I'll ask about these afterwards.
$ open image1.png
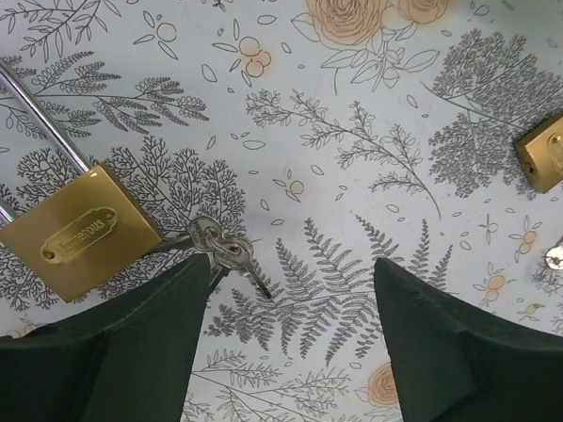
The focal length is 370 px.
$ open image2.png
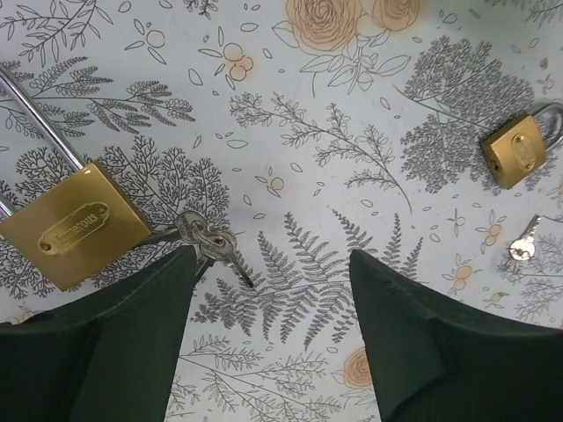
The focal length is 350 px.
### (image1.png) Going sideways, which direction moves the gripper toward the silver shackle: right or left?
left

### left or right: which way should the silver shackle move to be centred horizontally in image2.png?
right

